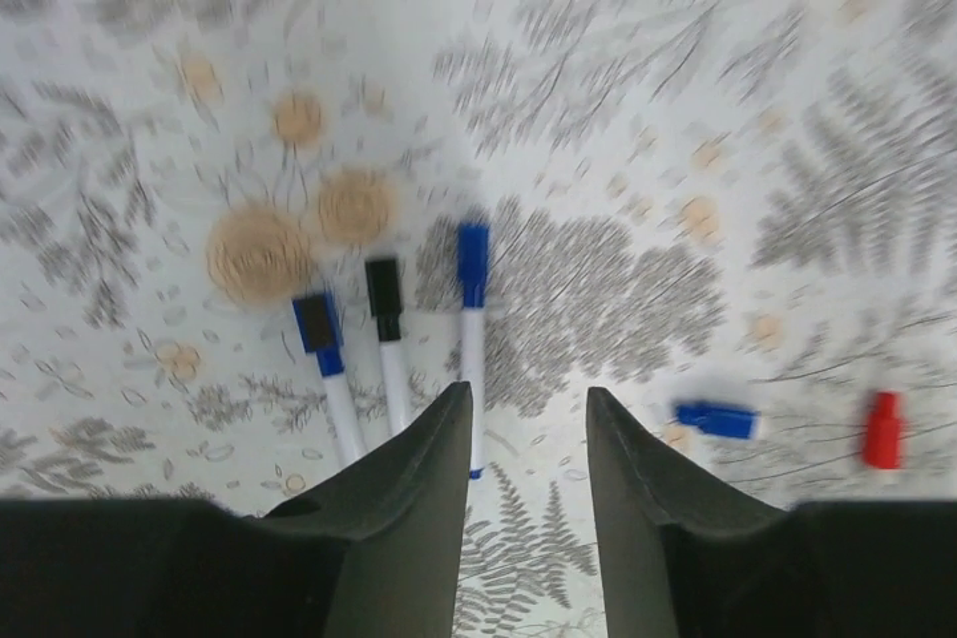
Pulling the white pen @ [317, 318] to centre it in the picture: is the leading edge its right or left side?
right
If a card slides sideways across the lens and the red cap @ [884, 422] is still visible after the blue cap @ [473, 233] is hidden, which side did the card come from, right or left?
left
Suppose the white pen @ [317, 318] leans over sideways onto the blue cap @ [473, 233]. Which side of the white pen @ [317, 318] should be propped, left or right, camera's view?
right
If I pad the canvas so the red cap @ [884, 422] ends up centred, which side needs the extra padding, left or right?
right
